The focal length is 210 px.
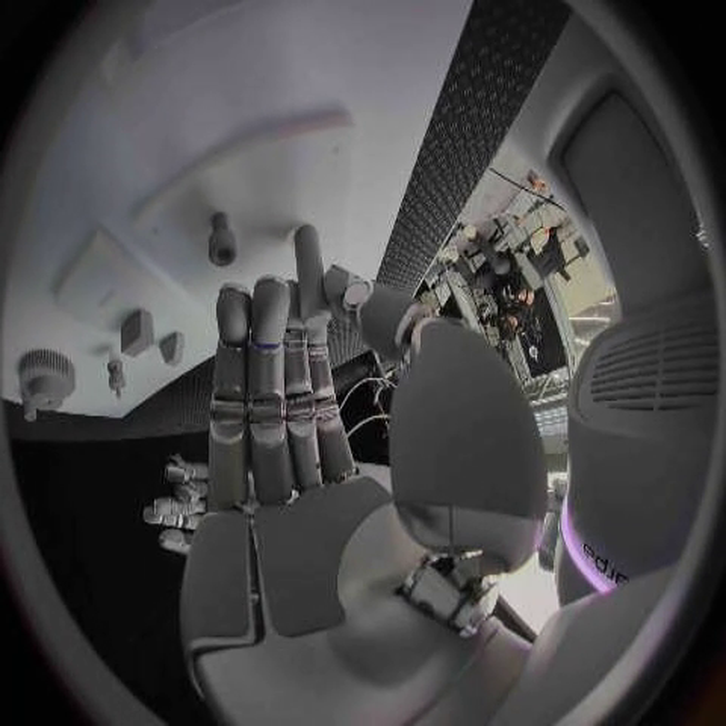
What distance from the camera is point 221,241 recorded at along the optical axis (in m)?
0.074

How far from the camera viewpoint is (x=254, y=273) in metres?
0.132

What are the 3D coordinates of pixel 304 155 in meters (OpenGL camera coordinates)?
(-0.026, 0.082, -0.079)

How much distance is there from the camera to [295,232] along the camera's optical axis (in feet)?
0.388

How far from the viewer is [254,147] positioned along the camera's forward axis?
0.063 m

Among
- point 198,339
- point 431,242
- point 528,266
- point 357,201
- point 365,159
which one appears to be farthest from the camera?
point 528,266

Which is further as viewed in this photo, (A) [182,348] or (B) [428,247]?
(B) [428,247]

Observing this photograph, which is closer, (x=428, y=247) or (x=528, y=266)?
(x=428, y=247)

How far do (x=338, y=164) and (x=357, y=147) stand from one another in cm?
1.3

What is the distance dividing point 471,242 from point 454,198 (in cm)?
218.8

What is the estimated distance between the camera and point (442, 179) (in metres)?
0.138

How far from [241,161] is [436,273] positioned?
3.886ft

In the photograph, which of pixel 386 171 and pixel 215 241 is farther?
pixel 386 171

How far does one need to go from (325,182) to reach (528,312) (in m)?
2.604

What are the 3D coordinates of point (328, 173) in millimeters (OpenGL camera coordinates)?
(-16, 84, -95)

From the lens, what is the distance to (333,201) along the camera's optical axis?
114 millimetres

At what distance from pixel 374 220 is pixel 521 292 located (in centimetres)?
243.0

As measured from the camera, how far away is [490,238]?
180.4 cm

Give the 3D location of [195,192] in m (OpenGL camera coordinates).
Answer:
(-0.074, 0.062, -0.063)

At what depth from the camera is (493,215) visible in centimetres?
149.2

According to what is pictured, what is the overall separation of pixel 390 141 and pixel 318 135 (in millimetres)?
44

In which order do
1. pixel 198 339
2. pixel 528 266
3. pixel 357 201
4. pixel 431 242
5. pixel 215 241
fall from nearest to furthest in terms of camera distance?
pixel 215 241 < pixel 357 201 < pixel 198 339 < pixel 431 242 < pixel 528 266

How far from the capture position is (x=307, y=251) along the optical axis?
11.2 cm
